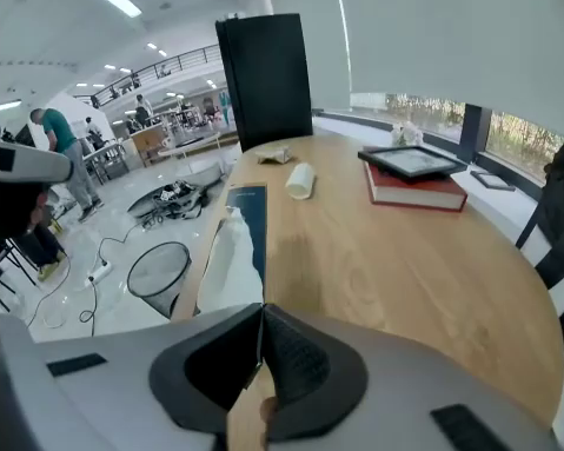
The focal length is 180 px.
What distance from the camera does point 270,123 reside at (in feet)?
2.709

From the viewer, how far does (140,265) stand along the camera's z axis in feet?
1.719

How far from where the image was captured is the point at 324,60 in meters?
1.152

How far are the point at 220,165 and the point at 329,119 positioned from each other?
114.6cm

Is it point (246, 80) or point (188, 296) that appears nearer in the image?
point (188, 296)

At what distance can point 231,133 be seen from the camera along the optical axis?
3.227 metres

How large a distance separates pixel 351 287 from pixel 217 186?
161.0 cm

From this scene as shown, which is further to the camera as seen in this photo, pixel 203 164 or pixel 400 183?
pixel 203 164

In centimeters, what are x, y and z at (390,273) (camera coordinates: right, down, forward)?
(12.5, 5.5, 18.8)

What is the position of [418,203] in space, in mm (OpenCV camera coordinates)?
(235, -37, 268)

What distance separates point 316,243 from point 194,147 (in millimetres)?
1451

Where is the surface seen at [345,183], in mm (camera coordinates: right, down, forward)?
(136, -90, 367)

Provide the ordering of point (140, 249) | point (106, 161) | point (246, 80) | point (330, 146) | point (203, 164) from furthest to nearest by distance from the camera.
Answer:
point (106, 161), point (203, 164), point (140, 249), point (246, 80), point (330, 146)

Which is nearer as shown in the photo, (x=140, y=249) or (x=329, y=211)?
(x=329, y=211)

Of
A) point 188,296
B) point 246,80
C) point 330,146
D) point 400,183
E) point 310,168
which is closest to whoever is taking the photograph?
point 188,296

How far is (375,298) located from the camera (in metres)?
0.169

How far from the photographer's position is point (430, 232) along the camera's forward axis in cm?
22.7

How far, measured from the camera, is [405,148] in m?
0.380

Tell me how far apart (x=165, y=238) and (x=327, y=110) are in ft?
5.773

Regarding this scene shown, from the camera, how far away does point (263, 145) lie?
73.7 cm

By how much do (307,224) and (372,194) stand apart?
5.90 inches

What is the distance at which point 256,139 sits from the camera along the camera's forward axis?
865 millimetres
